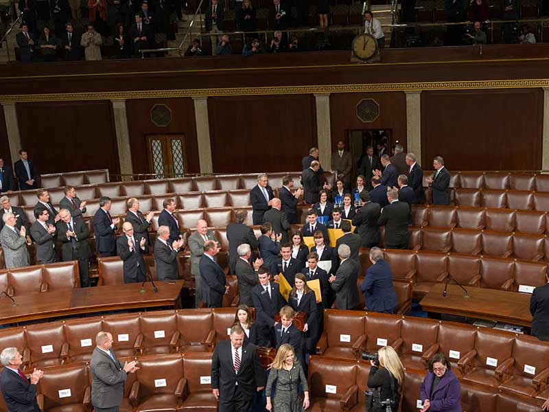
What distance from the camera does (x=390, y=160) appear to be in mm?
12555

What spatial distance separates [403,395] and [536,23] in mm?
10629

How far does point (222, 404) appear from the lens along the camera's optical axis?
6961 mm

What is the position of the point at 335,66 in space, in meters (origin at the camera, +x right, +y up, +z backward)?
(1.35, 3.09, -15.59)

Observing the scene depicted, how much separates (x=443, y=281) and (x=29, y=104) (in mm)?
12192

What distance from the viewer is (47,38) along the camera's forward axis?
17.2 m

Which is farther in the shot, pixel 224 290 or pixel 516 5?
pixel 516 5

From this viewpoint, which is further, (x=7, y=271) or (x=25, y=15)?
(x=25, y=15)

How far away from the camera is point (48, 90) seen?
17.3m

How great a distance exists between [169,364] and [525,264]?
188 inches

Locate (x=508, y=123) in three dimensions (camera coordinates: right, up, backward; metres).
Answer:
(5.05, 1.79, -15.15)

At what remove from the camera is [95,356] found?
6723 millimetres

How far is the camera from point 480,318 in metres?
8.46

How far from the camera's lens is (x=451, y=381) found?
6.25 meters

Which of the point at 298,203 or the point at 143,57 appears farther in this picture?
the point at 143,57

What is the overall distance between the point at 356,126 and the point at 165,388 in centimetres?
993

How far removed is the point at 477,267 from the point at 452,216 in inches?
79.2

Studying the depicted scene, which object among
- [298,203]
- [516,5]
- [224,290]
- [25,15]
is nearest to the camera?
[224,290]

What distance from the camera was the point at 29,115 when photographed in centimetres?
1764

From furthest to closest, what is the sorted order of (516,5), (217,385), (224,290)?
(516,5) > (224,290) > (217,385)

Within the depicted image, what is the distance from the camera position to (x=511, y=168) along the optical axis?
50.3 feet

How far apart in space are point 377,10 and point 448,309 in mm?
10108

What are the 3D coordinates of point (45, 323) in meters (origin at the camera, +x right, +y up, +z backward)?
(-2.70, -1.38, -8.28)
